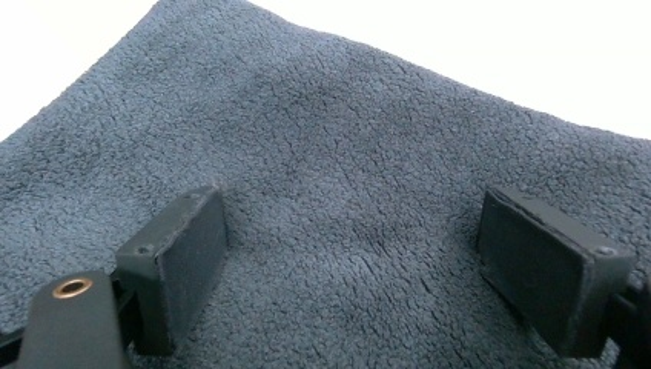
How far back is the spot at [356, 83] relative to the spot at [390, 354], as seen by the camera? Tell me briefly. -> 1.6 inches more distance.
How far back is the spot at [433, 45] relative to the spot at [132, 126], as seen by the camera? Tell me briefly. -> 1.7 inches more distance.
How far back is the spot at [481, 29] relative to the spot at [386, 76], as seen by the camera? Tell me briefly. -> 1.6 inches more distance.
Is the spot at [275, 114] in excess of 8.8 inches from the lens? -> No
What's the length of the vector from the spot at [481, 29] to the spot at [275, 114]? Tell me briefly. -> I get 4.6 inches.
